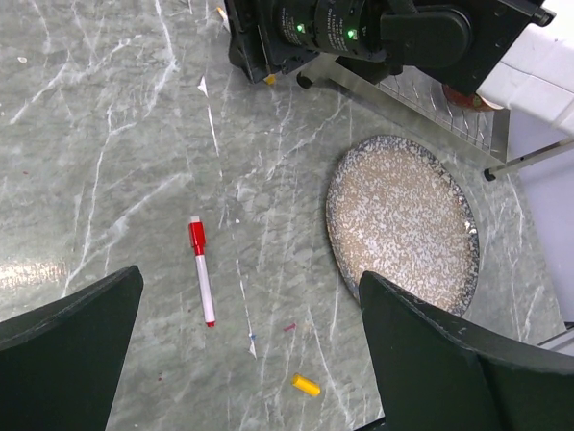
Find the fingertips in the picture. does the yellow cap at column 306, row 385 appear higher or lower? lower
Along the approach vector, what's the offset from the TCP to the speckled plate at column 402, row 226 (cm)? 26
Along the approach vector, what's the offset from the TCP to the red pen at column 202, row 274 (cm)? 13
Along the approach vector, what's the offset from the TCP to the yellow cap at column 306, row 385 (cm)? 5
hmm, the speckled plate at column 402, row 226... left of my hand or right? right
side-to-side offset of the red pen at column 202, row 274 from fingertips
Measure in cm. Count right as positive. -6
